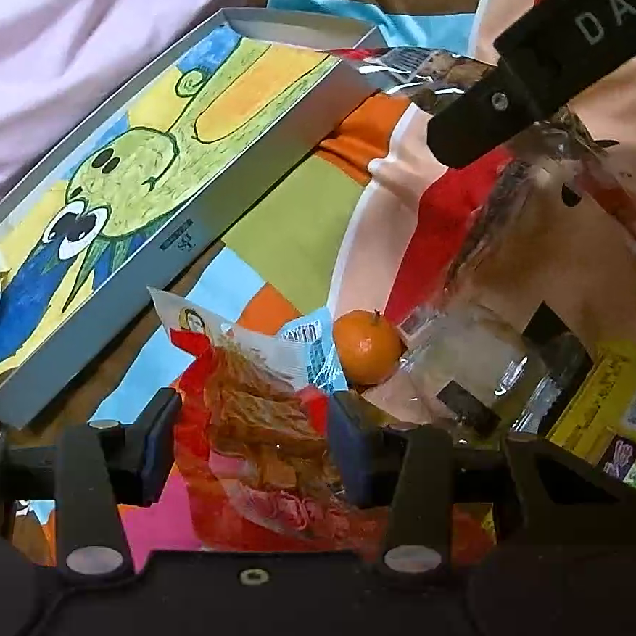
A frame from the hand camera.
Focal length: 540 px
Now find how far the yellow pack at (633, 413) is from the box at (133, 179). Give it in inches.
15.2
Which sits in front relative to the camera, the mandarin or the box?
mandarin
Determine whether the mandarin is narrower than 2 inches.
yes
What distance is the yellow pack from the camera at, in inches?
5.7
